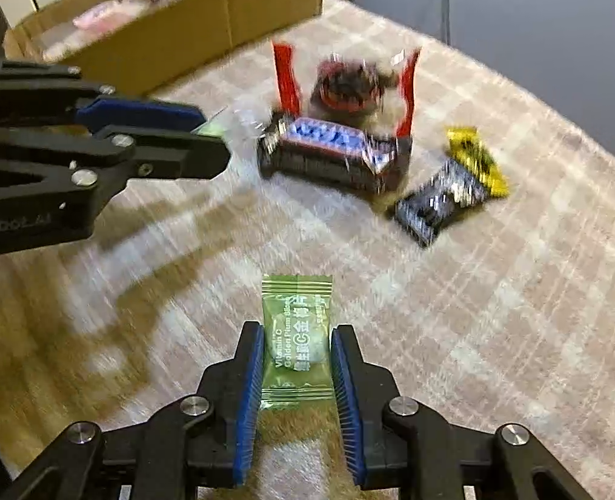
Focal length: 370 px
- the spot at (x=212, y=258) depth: 173 mm
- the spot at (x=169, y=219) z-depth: 184 mm
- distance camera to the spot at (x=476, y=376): 145 mm
